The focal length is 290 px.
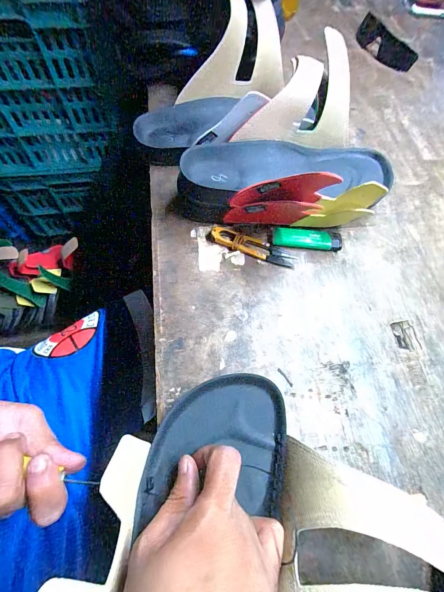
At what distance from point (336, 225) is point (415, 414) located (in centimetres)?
21.8

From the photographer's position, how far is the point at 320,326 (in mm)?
303

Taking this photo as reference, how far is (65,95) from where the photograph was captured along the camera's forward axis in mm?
534

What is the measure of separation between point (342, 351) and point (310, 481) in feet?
0.43

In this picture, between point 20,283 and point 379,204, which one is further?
point 20,283

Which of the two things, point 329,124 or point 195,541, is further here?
point 329,124

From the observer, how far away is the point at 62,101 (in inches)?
21.27

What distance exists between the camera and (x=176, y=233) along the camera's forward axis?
344 millimetres

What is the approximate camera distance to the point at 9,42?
1.470 ft

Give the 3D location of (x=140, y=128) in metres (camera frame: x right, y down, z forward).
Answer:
(-0.106, -0.217, 0.379)

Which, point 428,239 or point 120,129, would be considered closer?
point 428,239

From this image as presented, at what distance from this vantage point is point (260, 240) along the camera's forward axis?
342 millimetres

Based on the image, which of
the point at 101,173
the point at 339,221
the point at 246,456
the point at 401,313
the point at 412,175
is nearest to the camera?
the point at 246,456

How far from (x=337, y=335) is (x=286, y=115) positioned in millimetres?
249

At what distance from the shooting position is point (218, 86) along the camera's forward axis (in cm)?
40.3

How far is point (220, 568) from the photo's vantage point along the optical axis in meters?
0.16

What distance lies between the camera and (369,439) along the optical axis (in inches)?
10.19

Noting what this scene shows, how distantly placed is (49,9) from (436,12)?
708mm

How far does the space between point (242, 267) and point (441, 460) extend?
0.25m

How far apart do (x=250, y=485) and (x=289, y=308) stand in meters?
0.17

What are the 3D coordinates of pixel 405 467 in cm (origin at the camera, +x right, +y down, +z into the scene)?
(15.7, 14.7, 25.0)

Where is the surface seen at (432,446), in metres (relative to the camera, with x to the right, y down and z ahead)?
(0.187, 0.133, 0.259)

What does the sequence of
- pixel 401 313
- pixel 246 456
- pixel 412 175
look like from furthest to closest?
1. pixel 412 175
2. pixel 401 313
3. pixel 246 456
